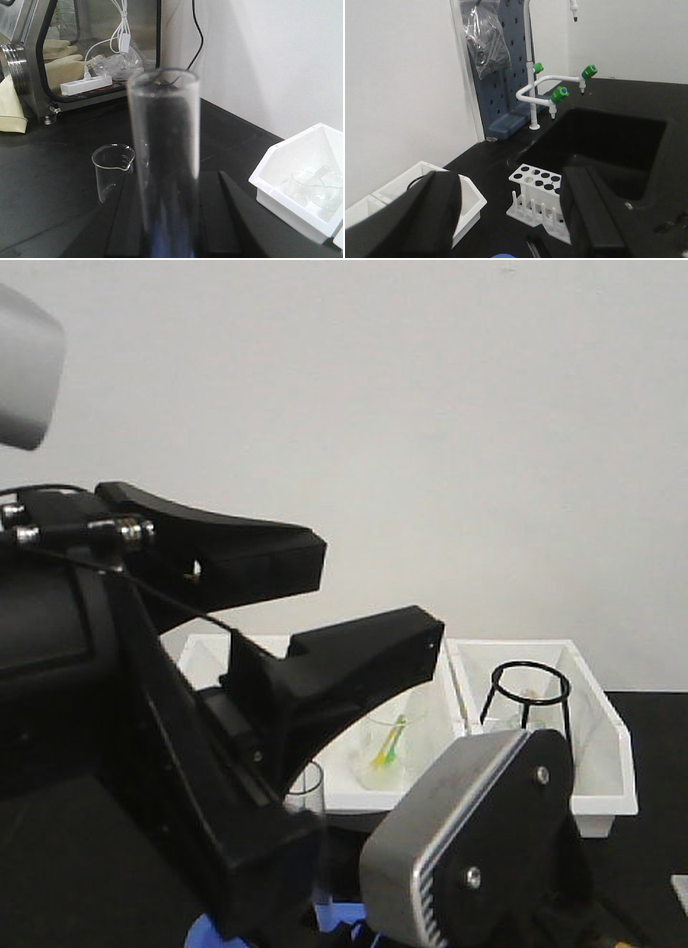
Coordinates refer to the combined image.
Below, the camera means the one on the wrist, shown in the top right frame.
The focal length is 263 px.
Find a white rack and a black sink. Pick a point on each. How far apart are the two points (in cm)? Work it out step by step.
White rack: at (537, 195), depth: about 64.6 cm
Black sink: at (612, 140), depth: about 115.4 cm
Difference in the image plane: about 38.3 cm
Depth difference = 115.4 - 64.6 = 50.8 cm
Distance = sqrt(difference in the image plane^2 + depth difference^2) = sqrt(38.3^2 + 50.8^2) = 63.6 cm
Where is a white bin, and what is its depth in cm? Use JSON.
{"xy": [471, 201], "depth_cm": 68.6}
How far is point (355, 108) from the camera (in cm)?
66.0
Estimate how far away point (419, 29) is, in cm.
77.2
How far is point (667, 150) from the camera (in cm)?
87.0
